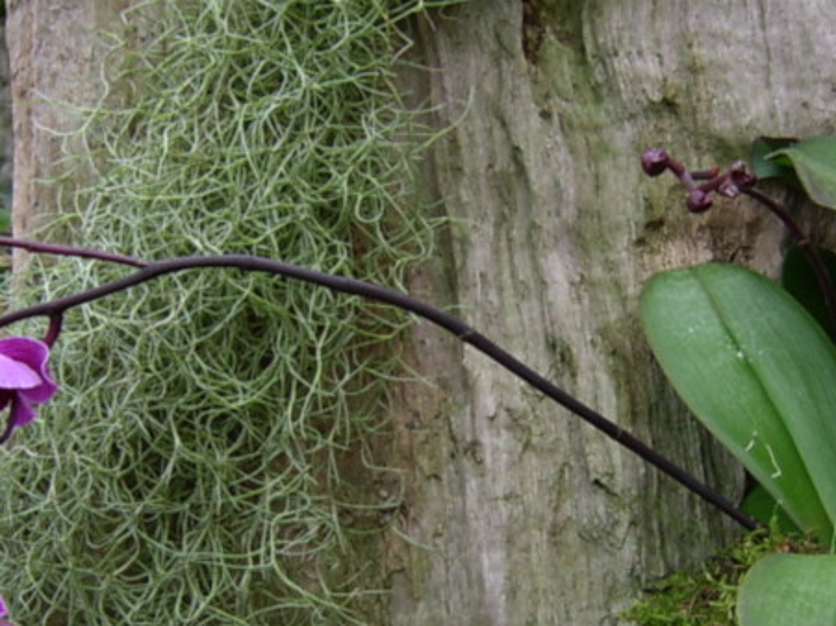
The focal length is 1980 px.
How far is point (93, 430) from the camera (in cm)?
88.0
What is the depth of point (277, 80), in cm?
91.8
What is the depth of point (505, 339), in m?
0.924
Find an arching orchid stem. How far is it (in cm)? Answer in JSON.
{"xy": [332, 286], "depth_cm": 80.7}
